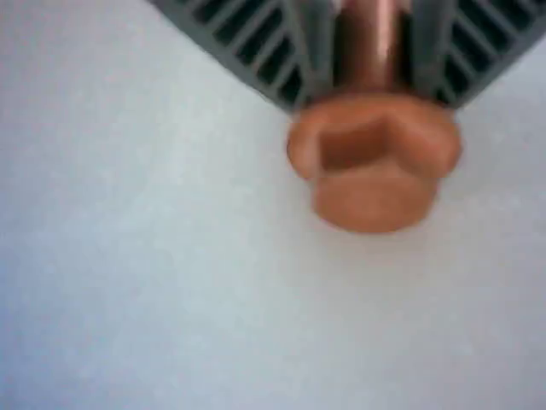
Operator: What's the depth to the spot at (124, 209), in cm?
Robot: 13.6
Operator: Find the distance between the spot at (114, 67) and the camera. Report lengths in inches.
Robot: 4.6
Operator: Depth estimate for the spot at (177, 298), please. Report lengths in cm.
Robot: 15.3
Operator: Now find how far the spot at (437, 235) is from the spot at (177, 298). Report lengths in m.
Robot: 0.102
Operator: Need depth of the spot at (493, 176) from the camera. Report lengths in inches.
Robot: 5.1
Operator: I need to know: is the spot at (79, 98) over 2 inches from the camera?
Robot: Yes.
